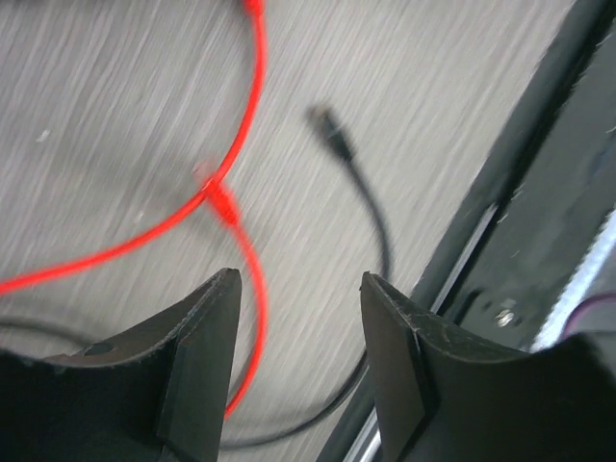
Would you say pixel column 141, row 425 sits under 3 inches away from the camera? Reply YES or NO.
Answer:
YES.
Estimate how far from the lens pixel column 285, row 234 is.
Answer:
11.1 inches.
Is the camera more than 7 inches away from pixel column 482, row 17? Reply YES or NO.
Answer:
YES.
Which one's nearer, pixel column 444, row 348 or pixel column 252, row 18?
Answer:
Pixel column 444, row 348.
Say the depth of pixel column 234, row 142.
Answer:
9.7 inches.
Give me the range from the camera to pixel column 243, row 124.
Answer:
9.8 inches.
